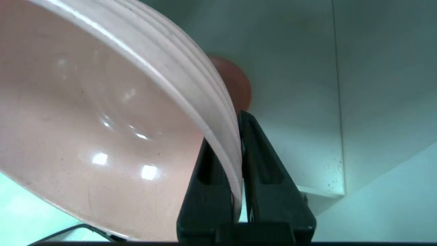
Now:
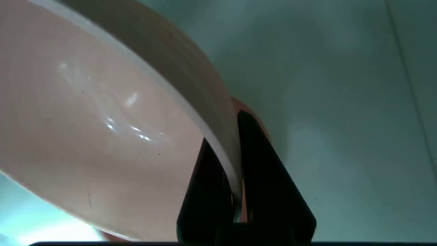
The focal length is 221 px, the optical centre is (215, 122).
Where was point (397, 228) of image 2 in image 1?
[313, 122]
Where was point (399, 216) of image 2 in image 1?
[314, 117]
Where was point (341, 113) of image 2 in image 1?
[291, 69]
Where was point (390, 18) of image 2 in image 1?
[328, 15]
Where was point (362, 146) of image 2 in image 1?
[301, 86]
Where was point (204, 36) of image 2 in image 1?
[208, 22]
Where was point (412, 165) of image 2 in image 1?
[325, 95]
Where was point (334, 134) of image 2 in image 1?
[286, 81]
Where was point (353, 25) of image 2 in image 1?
[305, 19]
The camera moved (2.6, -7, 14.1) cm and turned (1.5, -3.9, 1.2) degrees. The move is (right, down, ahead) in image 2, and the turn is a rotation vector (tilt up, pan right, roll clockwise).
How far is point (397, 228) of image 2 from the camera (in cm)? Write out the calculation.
Same point in image 1: (313, 122)
Lens distortion: too large to triangulate
Depth ≈ 15.3 cm
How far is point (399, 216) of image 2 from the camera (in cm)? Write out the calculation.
Same point in image 1: (314, 117)
Lens distortion: small
Corrected for the turn = (314, 117) rotated by (-1.5, 3.9, -1.2) degrees = (333, 120)
Shift in y = 120 − 216 = -96 px
Pixels from centre = 120 − 122 = -2 px
Depth = (focal length × move down − pixels from centre × move ahead) / shift = (221 × (-7) − (-2) × 14.1) / (-96) = (-1547 − (-28.2)) / (-96) = -1518.8 / (-96) = 15.8 cm
